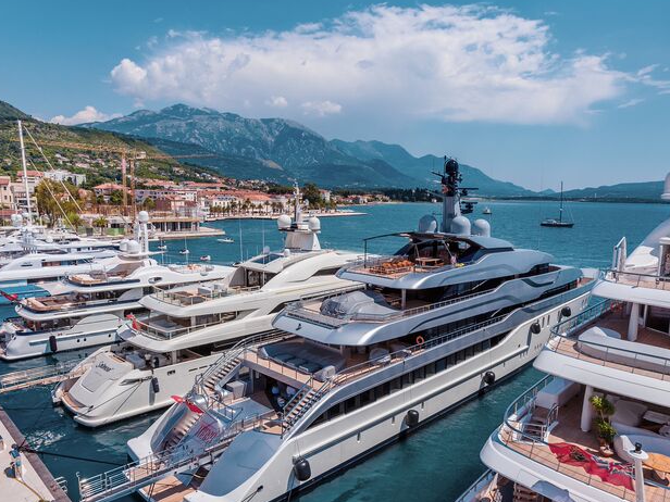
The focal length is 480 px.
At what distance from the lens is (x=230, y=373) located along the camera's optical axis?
2002 cm

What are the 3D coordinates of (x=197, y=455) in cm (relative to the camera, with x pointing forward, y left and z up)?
(1629, 466, -704)

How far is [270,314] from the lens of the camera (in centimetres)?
2717

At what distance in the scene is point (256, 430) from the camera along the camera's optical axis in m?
15.8

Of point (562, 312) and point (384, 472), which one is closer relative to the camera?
point (384, 472)

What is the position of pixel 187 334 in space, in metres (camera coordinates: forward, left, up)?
(24.58, 7.45, -4.31)

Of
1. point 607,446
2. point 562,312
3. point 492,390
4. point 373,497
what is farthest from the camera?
point 562,312

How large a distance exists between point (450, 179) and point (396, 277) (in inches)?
323

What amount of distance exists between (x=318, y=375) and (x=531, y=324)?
14.3 m

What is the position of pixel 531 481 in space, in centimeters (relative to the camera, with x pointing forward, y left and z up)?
(979, -418, -493)

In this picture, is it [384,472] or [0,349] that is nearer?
[384,472]

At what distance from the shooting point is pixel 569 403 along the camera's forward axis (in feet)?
44.0

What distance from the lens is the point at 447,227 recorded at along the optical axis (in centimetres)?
2573

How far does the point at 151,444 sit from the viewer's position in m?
18.1

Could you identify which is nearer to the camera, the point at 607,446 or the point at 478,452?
the point at 607,446

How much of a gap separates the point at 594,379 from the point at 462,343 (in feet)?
35.9

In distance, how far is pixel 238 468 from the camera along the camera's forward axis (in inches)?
591

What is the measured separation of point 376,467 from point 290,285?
500 inches

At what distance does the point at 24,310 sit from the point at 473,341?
3029 centimetres

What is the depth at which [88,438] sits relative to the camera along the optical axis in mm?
20755

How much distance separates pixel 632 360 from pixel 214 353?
19859 millimetres

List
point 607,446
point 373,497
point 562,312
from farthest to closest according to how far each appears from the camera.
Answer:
1. point 562,312
2. point 373,497
3. point 607,446

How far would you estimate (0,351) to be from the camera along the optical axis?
3056cm
